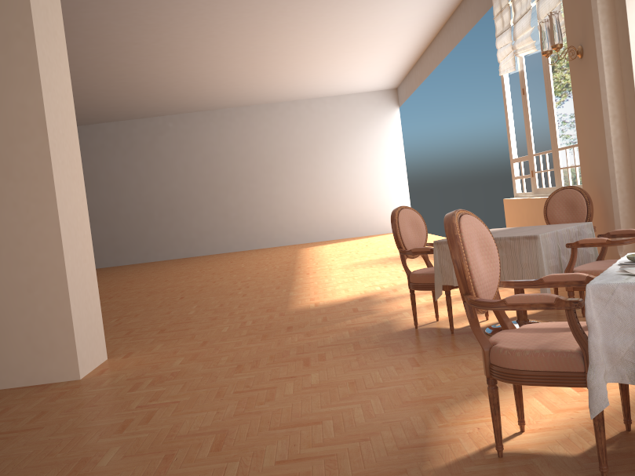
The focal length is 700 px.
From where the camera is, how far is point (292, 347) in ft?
16.8

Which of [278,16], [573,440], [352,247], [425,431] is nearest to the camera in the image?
[573,440]

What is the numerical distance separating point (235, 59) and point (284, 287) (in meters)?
6.05

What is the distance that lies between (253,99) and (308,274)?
30.2ft

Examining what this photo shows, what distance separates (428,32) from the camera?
42.8 ft

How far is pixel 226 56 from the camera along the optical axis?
13.1 m

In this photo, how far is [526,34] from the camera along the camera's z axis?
308 inches

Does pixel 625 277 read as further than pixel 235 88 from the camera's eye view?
No

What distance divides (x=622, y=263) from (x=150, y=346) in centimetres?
436

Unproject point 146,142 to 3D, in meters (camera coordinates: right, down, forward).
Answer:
(-4.76, -2.67, 19.35)

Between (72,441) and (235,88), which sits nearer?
(72,441)

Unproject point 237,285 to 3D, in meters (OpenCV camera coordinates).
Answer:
(-1.17, 0.69, 10.18)

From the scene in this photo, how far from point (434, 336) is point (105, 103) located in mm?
13371

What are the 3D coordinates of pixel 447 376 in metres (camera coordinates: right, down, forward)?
(0.71, 0.76, 3.82)

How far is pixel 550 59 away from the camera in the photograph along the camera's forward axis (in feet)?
24.3

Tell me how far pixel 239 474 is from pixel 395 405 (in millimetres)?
961

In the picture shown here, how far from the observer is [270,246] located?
1953 cm

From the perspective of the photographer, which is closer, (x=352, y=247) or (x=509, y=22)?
(x=509, y=22)

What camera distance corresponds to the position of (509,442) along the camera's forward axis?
2734mm

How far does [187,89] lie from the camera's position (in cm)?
1590

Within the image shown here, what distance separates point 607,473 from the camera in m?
2.30

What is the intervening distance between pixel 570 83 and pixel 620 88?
195cm

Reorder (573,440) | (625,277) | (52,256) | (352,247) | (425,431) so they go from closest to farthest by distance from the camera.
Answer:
1. (625,277)
2. (573,440)
3. (425,431)
4. (52,256)
5. (352,247)
